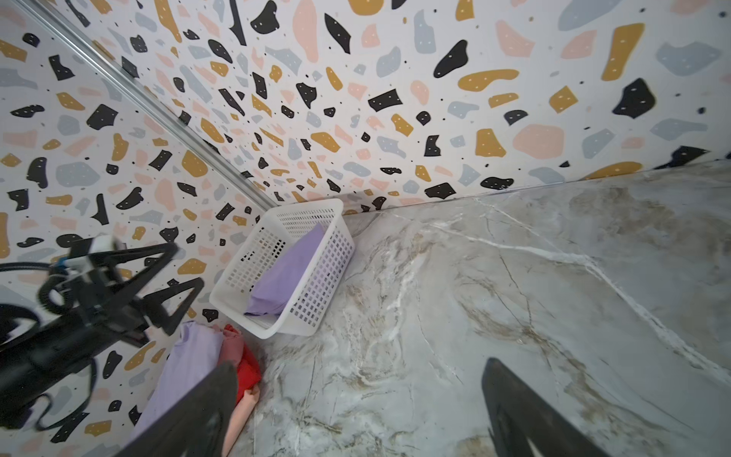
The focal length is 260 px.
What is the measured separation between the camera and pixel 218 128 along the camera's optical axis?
60.6cm

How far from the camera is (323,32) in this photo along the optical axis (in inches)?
13.73

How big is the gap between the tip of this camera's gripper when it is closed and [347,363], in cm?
33.7

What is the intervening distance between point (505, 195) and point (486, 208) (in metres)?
0.033

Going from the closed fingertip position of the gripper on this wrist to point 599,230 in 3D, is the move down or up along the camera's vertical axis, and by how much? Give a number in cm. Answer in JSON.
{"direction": "up", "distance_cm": 4.5}

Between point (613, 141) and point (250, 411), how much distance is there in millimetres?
656

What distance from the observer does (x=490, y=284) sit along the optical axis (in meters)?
0.334

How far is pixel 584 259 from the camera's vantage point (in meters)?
0.287

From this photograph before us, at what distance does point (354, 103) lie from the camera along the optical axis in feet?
1.359

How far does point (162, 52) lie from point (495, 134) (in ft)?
1.989

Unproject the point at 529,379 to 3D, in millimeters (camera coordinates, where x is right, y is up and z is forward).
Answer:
(170, -144, 256)

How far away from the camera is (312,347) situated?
0.460 meters

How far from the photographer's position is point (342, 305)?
1.566 ft

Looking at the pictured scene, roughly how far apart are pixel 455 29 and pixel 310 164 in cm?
37.4

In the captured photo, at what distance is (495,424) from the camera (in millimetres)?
86

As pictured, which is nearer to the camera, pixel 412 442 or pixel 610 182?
pixel 412 442

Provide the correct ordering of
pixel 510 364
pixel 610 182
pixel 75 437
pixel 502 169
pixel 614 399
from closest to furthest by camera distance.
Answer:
pixel 614 399
pixel 510 364
pixel 610 182
pixel 502 169
pixel 75 437

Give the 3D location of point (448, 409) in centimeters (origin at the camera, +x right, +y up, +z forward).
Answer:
(9.8, -19.0, 28.2)

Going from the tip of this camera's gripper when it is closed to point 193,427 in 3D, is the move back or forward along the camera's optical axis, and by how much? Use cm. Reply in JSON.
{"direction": "back", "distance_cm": 2.4}

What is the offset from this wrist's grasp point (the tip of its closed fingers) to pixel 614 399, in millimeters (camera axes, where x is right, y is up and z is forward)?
(216, -86, 122)

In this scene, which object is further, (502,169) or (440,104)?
(502,169)

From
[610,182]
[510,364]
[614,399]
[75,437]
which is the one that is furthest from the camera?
[75,437]

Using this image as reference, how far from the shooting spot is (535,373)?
0.256m

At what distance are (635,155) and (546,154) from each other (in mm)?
89

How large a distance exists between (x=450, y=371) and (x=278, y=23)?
19.13 inches

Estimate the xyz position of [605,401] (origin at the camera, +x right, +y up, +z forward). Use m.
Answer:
(0.210, -0.140, 0.218)

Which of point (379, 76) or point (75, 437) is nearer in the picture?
point (379, 76)
